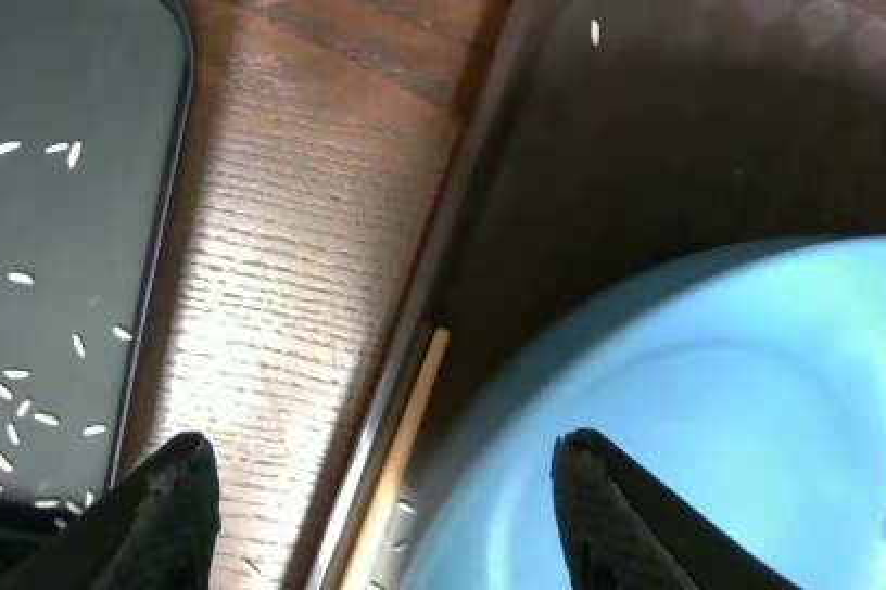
Operator: Relative to the gripper, how far over to the left or right is the chopstick? Give it in metres. Just the number. Positive means left.
Robot: -0.004
Operator: how far ahead of the gripper tips is the chopstick along its axis
Give it in metres. Just the number.
Robot: 0.091
